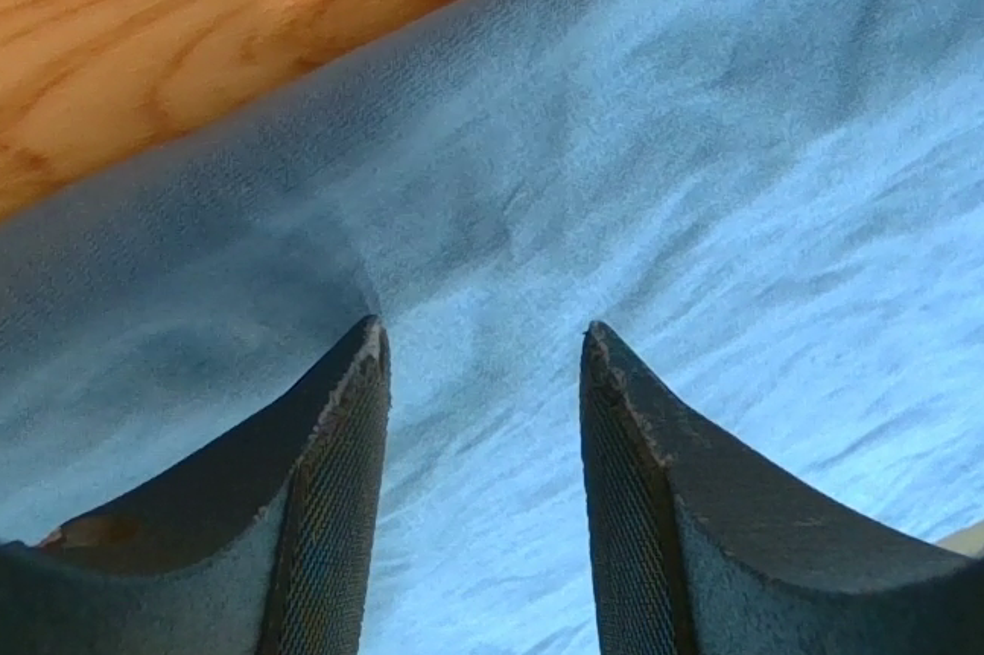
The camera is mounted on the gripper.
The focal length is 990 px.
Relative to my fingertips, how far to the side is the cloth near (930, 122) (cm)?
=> Right by 8.7 centimeters.
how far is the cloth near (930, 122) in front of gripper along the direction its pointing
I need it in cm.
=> 5.7 centimeters.
